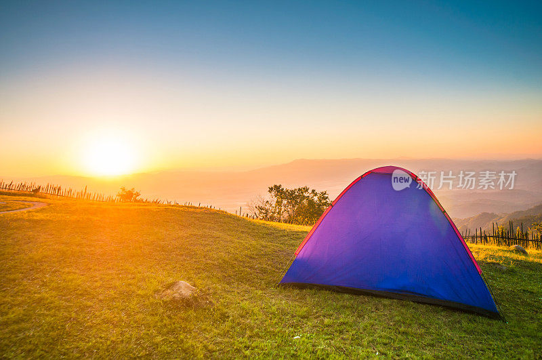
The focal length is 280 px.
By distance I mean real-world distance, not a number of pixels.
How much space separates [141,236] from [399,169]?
1030cm

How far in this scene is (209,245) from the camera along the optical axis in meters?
11.7

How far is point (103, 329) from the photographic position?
5445mm

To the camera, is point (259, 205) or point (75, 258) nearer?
point (75, 258)

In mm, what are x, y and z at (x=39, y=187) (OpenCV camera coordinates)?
(-20829, 671, 24797)

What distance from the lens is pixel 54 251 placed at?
28.8ft

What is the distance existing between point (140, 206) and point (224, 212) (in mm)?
5724

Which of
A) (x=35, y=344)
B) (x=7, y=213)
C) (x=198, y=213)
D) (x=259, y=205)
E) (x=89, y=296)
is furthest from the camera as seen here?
(x=259, y=205)

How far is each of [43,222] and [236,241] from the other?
8.23m

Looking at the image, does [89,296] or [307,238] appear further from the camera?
[307,238]

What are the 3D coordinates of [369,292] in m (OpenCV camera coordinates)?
(2.84, 3.24, 7.93)

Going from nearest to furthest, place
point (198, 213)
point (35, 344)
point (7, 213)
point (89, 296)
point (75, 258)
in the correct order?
point (35, 344) < point (89, 296) < point (75, 258) < point (7, 213) < point (198, 213)

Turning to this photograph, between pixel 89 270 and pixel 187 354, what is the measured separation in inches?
186

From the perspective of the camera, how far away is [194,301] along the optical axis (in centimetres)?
665

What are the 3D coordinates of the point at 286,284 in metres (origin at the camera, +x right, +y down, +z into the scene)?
(0.47, 3.21, 8.48)

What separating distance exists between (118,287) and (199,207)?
552 inches

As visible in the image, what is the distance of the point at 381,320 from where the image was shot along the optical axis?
6.63 metres

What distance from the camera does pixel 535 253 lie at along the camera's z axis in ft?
49.3

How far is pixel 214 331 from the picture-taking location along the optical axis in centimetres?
573

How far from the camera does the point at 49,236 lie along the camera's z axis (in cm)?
1005

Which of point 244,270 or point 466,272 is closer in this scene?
point 466,272

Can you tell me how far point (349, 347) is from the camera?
5477mm

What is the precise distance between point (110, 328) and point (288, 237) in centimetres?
1094
